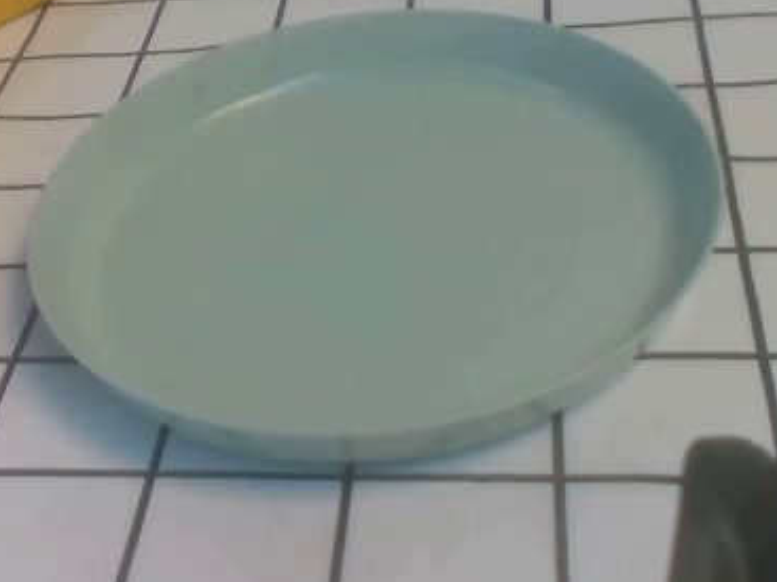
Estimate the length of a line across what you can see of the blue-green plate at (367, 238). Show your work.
Real size ≈ 18.6 cm
Opposite edges: (30, 268), (719, 205)
Size in the image = √((719 − 30)² + (268 − 205)²) = 692 px
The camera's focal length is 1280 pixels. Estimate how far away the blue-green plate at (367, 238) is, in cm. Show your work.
Depth = focal length × real size ÷ size in the image = 1280 × 18.6 ÷ 692 = 34.4 cm
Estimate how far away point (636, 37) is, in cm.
43.6
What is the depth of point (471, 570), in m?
0.279
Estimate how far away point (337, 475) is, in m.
0.305
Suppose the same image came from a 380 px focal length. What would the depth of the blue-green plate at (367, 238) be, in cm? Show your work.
Depth = focal length × real size ÷ size in the image = 380 × 18.6 ÷ 692 = 10.2 cm
